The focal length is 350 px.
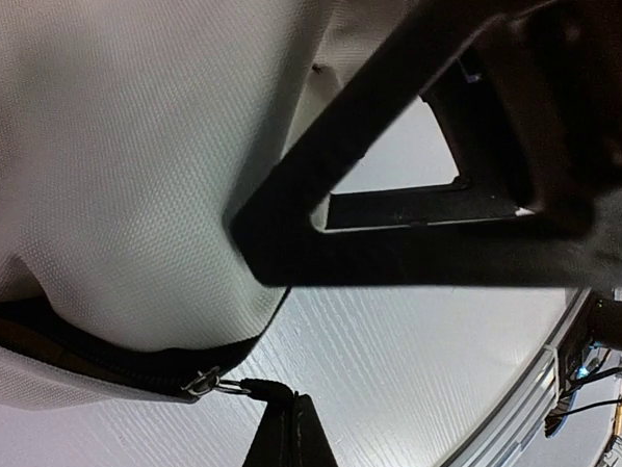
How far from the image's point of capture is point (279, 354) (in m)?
0.181

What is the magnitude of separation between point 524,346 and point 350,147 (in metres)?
0.340

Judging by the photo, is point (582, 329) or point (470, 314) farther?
point (582, 329)

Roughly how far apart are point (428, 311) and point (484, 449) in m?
0.172

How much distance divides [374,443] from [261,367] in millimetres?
109

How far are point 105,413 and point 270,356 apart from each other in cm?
9.3

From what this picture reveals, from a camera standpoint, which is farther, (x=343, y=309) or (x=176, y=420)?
(x=343, y=309)

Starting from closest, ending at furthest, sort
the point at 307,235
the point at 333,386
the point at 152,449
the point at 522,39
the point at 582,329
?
the point at 522,39, the point at 307,235, the point at 152,449, the point at 333,386, the point at 582,329

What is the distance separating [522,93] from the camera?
5.2cm

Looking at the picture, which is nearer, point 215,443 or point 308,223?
point 308,223

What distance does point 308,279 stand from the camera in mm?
69

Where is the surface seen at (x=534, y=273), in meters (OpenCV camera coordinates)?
(0.038, 0.007, 0.052)

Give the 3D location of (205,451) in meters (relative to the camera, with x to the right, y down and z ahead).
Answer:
(-0.056, 0.120, 0.163)

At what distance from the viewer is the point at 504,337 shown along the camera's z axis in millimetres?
279

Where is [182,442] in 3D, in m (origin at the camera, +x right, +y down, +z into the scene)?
(-0.067, 0.112, 0.157)

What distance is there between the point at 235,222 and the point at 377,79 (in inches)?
1.55

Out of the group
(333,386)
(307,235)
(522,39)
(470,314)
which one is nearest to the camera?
(522,39)

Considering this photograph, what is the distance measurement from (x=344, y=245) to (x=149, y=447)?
16.5cm

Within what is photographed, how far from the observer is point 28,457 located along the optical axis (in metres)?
0.117

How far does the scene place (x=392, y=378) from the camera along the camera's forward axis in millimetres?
218

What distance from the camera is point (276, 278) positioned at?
72 mm

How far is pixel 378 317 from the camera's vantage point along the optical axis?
0.690ft

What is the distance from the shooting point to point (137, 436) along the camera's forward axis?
146 millimetres
